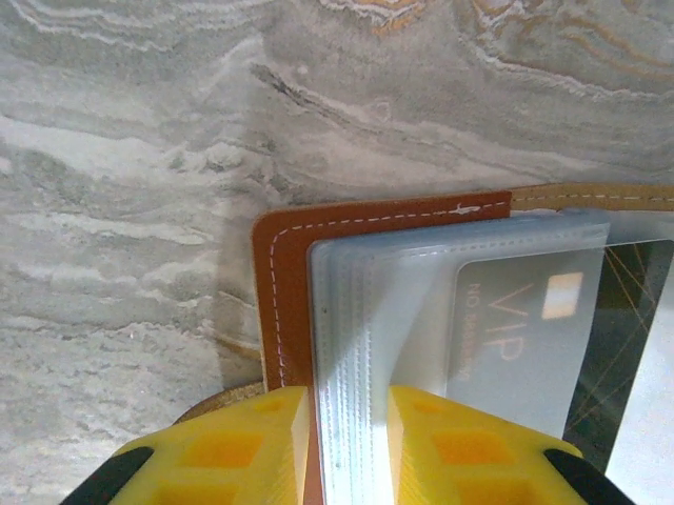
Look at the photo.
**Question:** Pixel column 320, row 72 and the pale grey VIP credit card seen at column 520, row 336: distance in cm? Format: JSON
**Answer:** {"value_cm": 7.1}

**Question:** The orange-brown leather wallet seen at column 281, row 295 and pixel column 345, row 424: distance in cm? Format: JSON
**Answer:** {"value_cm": 3.4}

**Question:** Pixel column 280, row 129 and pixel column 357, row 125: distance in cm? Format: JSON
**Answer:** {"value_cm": 1.5}

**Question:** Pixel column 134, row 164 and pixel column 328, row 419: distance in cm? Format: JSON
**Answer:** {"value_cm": 6.7}

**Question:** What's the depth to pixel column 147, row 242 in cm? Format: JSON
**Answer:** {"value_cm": 8.0}

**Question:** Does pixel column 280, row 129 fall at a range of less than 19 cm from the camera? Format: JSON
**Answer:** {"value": true}

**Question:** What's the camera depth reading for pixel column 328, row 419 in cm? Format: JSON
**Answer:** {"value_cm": 9.4}

